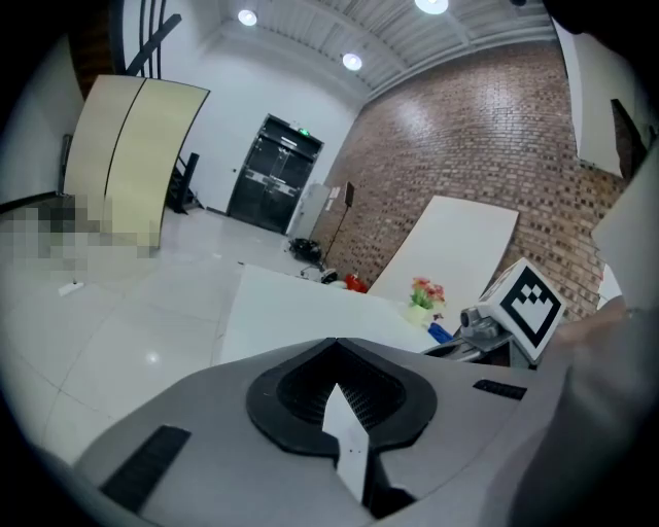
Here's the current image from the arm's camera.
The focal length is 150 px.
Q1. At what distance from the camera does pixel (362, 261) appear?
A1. 2.30 meters.

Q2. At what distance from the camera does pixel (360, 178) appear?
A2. 2.95 meters.

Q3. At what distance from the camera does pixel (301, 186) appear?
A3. 4.65 meters.

